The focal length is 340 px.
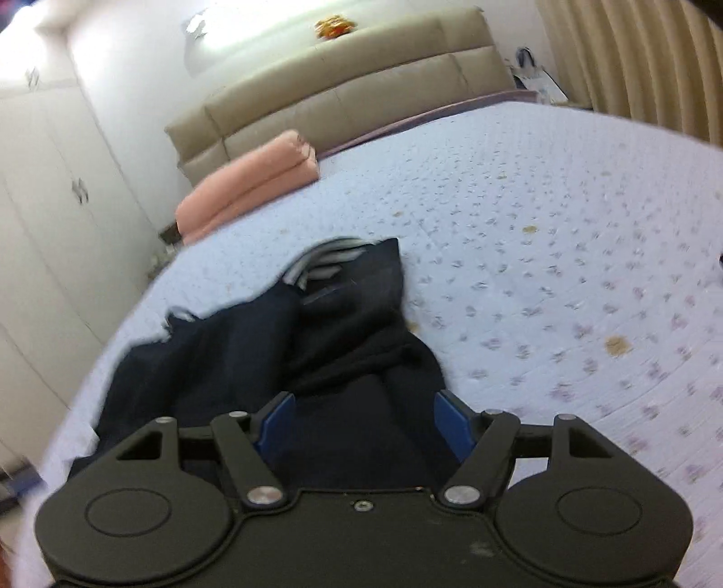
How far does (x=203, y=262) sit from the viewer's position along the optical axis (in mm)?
900

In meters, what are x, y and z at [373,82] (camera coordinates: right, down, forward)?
(0.038, -1.182, 1.420)

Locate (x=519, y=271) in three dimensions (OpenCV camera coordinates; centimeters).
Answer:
(17.1, -4.8, 34.6)

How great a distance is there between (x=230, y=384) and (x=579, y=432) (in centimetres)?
29.8

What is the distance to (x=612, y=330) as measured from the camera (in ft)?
0.774

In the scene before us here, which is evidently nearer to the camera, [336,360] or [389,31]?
[336,360]

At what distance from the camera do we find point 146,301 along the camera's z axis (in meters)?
0.861

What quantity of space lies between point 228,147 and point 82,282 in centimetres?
104.8

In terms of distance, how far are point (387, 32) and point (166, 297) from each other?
1.617 m

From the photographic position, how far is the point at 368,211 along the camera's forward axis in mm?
677

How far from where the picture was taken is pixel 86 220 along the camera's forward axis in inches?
52.35

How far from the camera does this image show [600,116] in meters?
0.797

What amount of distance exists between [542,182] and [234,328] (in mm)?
549

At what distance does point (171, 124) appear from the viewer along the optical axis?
4.737 feet

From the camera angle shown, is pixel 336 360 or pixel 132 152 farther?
pixel 132 152

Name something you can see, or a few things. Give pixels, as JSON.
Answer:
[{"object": "wardrobe doors", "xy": [59, 190]}]

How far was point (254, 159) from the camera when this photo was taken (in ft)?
3.730
